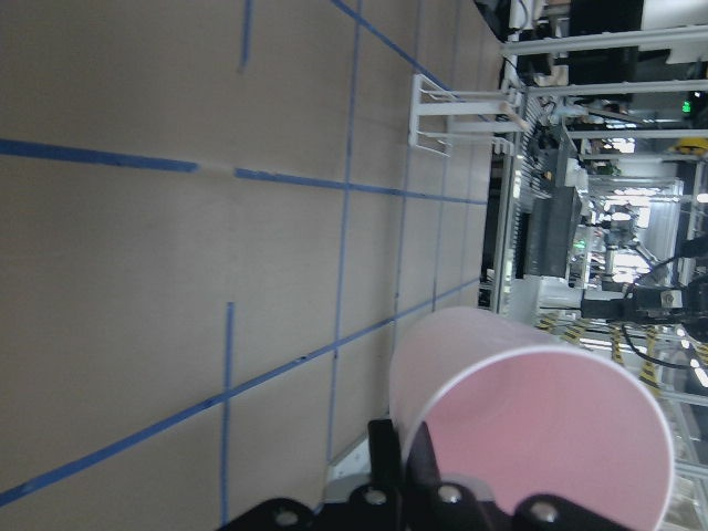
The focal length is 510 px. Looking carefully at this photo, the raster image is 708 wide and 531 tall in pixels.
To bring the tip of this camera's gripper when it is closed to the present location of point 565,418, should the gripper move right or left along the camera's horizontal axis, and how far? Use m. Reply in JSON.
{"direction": "right", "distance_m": 0.063}

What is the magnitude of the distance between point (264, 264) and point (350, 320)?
0.839 ft

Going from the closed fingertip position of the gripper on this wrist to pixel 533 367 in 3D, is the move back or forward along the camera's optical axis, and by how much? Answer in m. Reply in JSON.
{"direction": "forward", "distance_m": 0.043}

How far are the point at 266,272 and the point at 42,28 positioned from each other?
1.058 ft

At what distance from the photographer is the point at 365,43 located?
2.497ft

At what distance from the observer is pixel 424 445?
0.140 meters

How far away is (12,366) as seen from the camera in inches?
13.64

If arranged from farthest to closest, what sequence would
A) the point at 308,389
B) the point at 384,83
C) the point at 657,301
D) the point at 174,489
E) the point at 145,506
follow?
the point at 384,83
the point at 308,389
the point at 657,301
the point at 174,489
the point at 145,506

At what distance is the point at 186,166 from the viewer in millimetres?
469

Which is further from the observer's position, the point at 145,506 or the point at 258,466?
the point at 258,466

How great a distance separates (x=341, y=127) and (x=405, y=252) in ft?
1.143

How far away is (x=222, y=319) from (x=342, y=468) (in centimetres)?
42.1

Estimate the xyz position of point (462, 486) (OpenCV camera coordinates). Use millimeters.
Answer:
(24, 49, 116)

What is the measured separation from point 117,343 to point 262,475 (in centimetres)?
30.0

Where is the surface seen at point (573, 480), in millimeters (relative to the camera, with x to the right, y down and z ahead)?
(74, 72, 174)

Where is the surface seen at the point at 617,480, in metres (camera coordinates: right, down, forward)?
(0.081, 0.066, 0.158)

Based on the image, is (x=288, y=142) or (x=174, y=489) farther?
(x=288, y=142)

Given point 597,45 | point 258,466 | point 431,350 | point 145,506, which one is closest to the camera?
point 431,350

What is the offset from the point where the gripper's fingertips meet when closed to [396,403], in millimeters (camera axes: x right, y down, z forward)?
(0, -14, 4)

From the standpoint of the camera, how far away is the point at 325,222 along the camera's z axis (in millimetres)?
712

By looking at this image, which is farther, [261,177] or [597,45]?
[597,45]

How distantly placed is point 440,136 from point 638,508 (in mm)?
1039

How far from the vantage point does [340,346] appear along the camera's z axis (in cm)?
79.0

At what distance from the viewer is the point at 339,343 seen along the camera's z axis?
78.5 centimetres

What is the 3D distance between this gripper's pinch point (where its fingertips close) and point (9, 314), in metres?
0.305

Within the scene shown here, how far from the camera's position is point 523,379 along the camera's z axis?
209 millimetres

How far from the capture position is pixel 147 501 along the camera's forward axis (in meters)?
0.469
